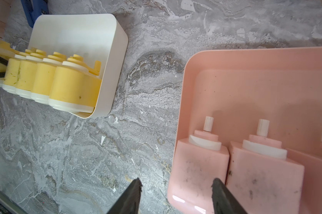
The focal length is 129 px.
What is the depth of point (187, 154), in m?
0.127
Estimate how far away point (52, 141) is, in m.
0.316
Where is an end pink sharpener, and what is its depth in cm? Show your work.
Position in the image: (199, 165)
Edges: (172, 163), (226, 173)
Size in pixels = sqrt((226 - 172)**2 + (173 - 163)**2) = 55 px
Actual size ~ 5.2 cm
Distance = focal length * actual size / size in pixels = 129 * 5.2 / 55 = 12.2 cm
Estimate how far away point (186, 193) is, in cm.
12.3
